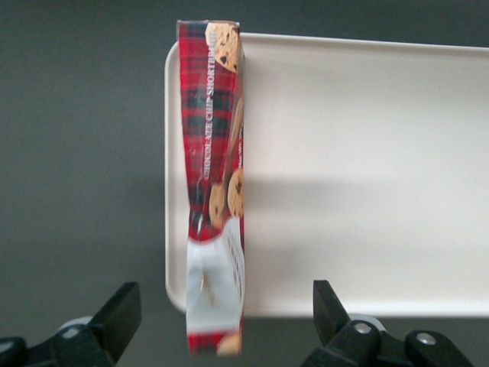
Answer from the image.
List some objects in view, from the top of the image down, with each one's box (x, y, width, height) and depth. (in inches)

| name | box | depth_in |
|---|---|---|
| red plaid cookie box | [177, 21, 67, 334] | 7.4 |
| white plastic tray | [165, 34, 324, 283] | 11.2 |

